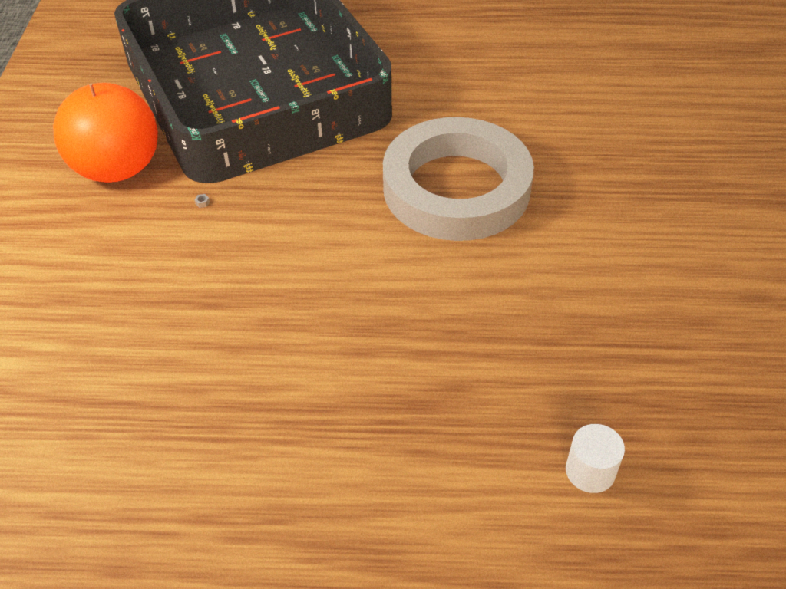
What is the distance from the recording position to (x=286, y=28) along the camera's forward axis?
84.6 centimetres

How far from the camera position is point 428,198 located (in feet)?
2.178

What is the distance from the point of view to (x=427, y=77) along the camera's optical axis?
0.800 m

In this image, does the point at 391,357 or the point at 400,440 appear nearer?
the point at 400,440

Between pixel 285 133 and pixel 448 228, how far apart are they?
0.513 feet

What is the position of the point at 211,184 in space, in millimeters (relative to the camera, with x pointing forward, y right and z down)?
(711, -144, -87)

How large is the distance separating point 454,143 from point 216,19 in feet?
0.931

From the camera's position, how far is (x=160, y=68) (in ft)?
2.647

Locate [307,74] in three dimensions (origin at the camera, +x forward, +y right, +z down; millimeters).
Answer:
(799, -76, -196)

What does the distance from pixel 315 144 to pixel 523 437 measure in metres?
0.309

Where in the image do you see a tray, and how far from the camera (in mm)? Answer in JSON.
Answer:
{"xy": [252, 76], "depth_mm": 798}

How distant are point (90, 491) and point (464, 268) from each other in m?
0.293

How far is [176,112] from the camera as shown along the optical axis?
0.766 m

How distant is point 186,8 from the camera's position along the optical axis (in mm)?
821

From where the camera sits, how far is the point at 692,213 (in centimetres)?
68.5

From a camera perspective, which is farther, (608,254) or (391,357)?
(608,254)

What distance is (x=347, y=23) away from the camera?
0.776m

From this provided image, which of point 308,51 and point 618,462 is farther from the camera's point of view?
point 308,51

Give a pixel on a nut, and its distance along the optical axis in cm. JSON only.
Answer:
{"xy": [201, 199], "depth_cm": 69.8}
